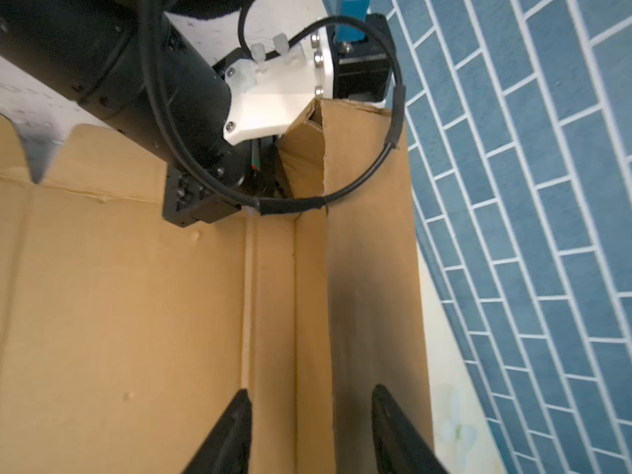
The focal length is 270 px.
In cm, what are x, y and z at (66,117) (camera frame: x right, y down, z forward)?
(-20.9, -9.3, 22.2)

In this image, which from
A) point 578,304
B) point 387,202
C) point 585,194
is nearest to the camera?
point 387,202

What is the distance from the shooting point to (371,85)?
0.479 feet

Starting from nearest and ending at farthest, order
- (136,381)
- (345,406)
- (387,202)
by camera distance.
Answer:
(345,406), (387,202), (136,381)

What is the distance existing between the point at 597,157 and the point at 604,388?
0.31m

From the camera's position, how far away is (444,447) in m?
0.42

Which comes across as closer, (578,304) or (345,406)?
(345,406)

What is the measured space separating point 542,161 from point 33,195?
541mm

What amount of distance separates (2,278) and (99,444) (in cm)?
13.0

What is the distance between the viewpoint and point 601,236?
346 millimetres

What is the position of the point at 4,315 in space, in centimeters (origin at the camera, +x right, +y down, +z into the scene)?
(-21.3, 5.0, 17.4)

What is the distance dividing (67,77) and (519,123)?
0.46m

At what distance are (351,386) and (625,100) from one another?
421 mm

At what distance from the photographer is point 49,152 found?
21.6cm

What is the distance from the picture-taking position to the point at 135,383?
20.8cm

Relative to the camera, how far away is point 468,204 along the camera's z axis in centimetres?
44.5

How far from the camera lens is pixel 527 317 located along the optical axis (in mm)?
435

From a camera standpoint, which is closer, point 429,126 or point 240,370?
point 240,370

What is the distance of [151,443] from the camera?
0.671ft

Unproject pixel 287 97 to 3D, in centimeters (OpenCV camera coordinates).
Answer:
(-1.6, -7.1, 14.9)

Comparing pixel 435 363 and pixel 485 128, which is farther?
pixel 435 363

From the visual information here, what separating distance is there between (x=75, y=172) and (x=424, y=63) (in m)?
0.47

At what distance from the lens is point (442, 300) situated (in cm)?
53.5
